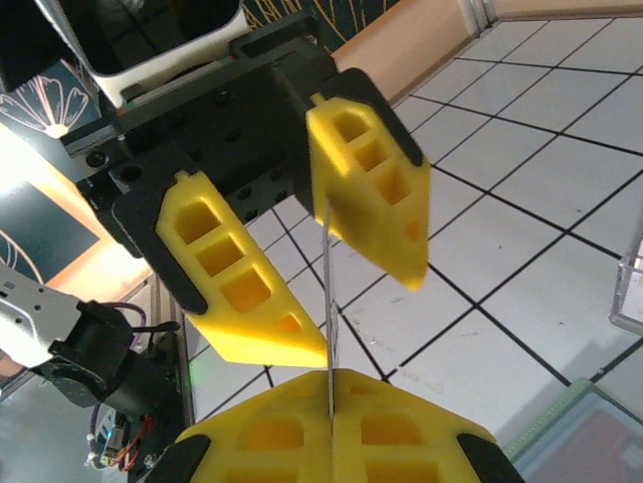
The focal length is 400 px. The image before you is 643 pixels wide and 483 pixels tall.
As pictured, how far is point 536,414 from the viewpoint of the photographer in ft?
0.854

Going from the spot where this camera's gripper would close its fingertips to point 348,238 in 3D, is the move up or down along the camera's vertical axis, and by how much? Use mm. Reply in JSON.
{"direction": "up", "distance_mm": 37}

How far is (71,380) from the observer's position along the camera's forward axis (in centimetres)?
38.4

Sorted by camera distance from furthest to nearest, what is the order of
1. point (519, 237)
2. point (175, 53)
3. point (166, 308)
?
point (166, 308) → point (519, 237) → point (175, 53)

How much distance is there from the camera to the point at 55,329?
0.373 metres

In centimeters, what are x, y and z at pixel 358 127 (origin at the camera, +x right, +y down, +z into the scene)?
(1.2, -3.9, 13.0)

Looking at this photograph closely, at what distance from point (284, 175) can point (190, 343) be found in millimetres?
426

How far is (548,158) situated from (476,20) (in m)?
0.469

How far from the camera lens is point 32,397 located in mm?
684

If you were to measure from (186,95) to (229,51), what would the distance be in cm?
2.9

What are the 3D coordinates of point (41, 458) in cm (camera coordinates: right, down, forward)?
(-38.8, 29.4, 54.5)

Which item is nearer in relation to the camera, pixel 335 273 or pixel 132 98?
pixel 132 98

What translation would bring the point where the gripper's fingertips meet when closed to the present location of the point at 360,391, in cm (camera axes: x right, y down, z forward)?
(0.6, -0.6, -1.5)

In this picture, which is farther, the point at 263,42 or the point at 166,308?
the point at 166,308

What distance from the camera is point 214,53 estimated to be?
0.446 ft

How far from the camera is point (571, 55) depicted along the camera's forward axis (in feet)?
1.639

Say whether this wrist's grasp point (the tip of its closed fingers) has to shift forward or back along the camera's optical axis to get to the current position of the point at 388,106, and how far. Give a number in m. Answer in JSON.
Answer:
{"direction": "forward", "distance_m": 0.036}

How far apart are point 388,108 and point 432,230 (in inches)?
12.39

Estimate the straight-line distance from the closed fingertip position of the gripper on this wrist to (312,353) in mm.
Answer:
15

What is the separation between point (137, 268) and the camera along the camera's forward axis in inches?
28.72

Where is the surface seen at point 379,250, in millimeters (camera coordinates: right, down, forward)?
(19, 1, 132)

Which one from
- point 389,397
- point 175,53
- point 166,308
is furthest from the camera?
point 166,308

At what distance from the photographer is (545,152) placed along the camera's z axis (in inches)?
16.24

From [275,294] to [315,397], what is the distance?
3.7cm

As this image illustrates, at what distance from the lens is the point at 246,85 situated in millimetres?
129

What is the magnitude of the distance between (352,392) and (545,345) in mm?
265

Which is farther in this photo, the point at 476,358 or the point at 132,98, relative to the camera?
the point at 476,358
